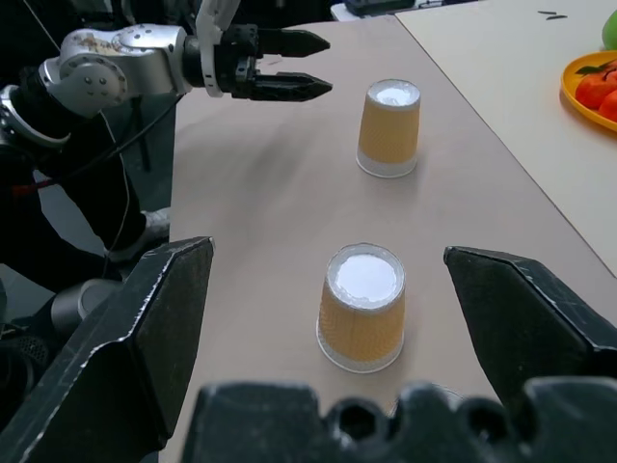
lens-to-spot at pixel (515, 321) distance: 7.4 cm
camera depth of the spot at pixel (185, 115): 50.8 cm
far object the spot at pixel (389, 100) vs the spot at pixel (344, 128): the spot at pixel (344, 128)
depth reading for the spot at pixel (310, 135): 47.0 cm
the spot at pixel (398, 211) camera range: 38.4 cm
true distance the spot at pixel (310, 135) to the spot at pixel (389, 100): 12.7 cm
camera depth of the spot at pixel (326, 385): 27.7 cm
